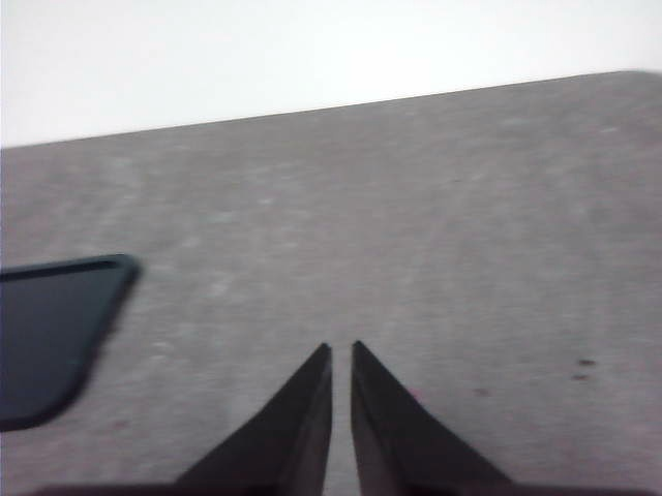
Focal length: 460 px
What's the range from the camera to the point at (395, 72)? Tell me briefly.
26.9 in, roughly.
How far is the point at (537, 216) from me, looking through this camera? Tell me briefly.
It's 15.3 in away.
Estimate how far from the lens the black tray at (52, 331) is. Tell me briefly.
Its depth is about 12.8 in.
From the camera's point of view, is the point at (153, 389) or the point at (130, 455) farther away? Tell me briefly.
Probably the point at (153, 389).
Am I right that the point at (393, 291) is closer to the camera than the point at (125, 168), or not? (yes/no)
Yes
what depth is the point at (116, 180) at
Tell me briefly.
It's roughly 21.8 in from the lens.
